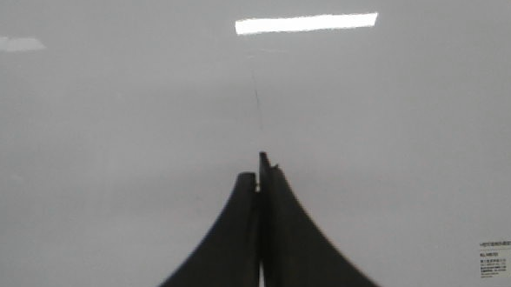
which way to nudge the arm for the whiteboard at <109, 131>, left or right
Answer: Left.
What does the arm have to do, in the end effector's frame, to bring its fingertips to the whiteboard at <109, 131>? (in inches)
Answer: 4 in to the left; 3 in down; 8 in forward.
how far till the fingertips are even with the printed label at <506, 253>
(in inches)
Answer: Approx. 6 in.
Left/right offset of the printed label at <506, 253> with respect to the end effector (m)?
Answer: 0.18 m to the right.
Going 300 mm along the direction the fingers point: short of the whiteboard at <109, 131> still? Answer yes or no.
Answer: No.
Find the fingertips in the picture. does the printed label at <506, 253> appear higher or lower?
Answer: Lower.
